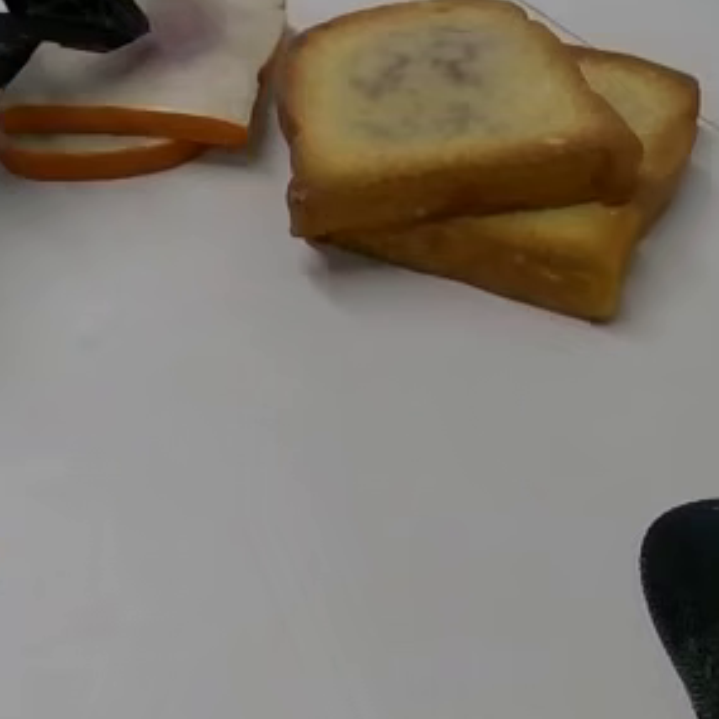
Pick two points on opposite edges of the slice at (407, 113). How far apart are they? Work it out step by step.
Real size ≈ 10.4 cm
Edge pixels: (282, 128), (591, 92)
Size in the image = √((591 - 282)² + (128 - 92)²) = 311 px
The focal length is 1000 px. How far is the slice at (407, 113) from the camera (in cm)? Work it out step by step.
Distance = focal length · real size / size in the image = 1000 · 10.4 / 311 = 33.4 cm
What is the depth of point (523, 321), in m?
0.32
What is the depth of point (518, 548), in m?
0.26
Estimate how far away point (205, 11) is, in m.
0.46
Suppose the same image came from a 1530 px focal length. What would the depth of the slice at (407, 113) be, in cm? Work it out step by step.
Distance = focal length · real size / size in the image = 1530 · 10.4 / 311 = 51.2 cm
